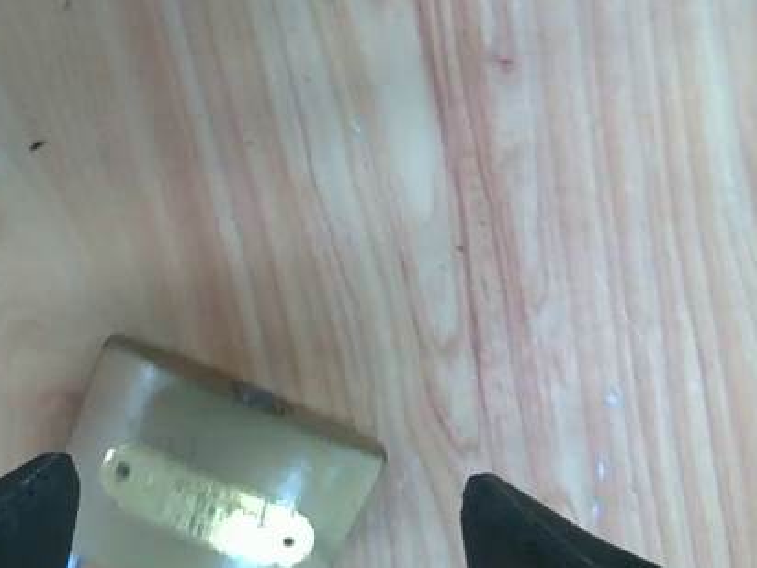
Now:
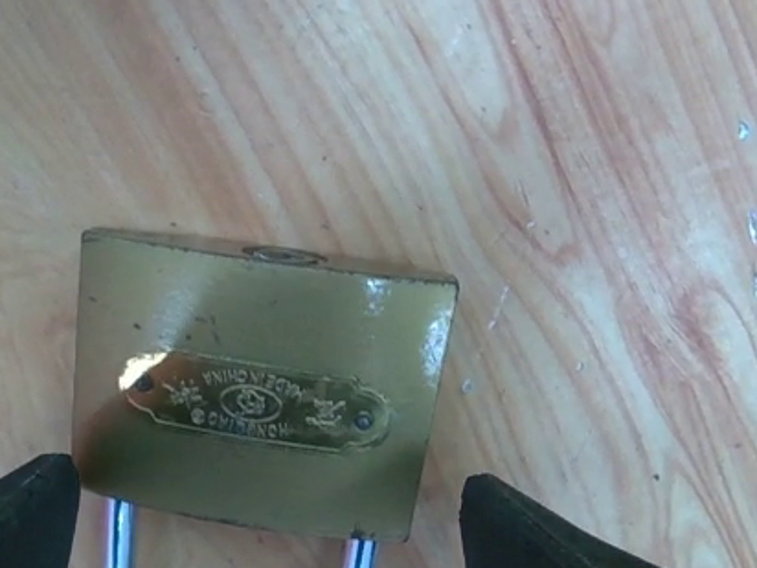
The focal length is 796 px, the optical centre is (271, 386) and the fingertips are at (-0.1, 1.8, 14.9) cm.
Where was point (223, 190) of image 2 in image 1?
[223, 331]
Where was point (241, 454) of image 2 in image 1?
[185, 544]
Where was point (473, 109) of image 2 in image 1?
[429, 326]
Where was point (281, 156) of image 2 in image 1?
[277, 319]
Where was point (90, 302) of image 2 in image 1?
[98, 393]
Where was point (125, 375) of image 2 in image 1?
[110, 458]
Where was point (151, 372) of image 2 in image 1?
[132, 462]
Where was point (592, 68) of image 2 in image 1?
[521, 324]
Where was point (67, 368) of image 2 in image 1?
[53, 432]
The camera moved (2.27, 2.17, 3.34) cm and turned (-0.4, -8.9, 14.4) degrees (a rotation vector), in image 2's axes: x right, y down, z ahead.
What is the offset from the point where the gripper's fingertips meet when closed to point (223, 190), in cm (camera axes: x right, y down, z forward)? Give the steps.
Same point in image 1: (223, 331)
Lens distortion: small
With the camera's turn undone = (223, 331) rotated by (0.4, 8.9, -14.4) degrees = (333, 324)
Parallax in y = 324 − 190 = 134 px
Pixels from centre = 324 − 386 = -62 px
Depth = (focal length × move down − pixels from centre × move ahead) ÷ parallax = (796 × 2.17 − (-62) × 3.34) ÷ 134 = (1727.32 − (-207.08)) ÷ 134 = 1934.4 ÷ 134 = 14.4 cm
Right of the camera = (x − centre x) × depth ÷ focal length = (223 − 271) × 14.4 ÷ 796 = -0.9 cm
Down from the camera = (y − centre y) × depth ÷ focal length = (190 − 386) × 14.4 ÷ 796 = -3.5 cm
Offset = (right, down, depth) − fingertips = (-0.9, -3.5, 14.4) − (-0.1, 1.8, 14.9) = (-0.8, -5.3, -0.5) cm
Is that point where the fingertips would close? no
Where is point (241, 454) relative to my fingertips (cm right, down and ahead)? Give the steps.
Same point in image 1: (185, 544)
Lens distortion: small
With the camera's turn undone = (185, 544) rotated by (0.4, 8.9, -14.4) degrees = (349, 539)
Parallax in x = 349 − 241 = 108 px
Pixels from centre = 349 − 271 = 78 px
Depth = (focal length × move right − pixels from centre × move ahead) ÷ parallax = (796 × 2.27 − 78 × 3.34) ÷ 108 = (1806.92 − 260.52) ÷ 108 = 1546.4 ÷ 108 = 14.3 cm
Right of the camera = (x − centre x) × depth ÷ focal length = (241 − 271) × 14.3 ÷ 796 = -0.5 cm
Down from the camera = (y − centre y) × depth ÷ focal length = (454 − 386) × 14.3 ÷ 796 = 1.2 cm
Offset = (right, down, depth) − fingertips = (-0.5, 1.2, 14.3) − (-0.1, 1.8, 14.9) = (-0.4, -0.6, -0.6) cm
Is that point where the fingertips would close? yes
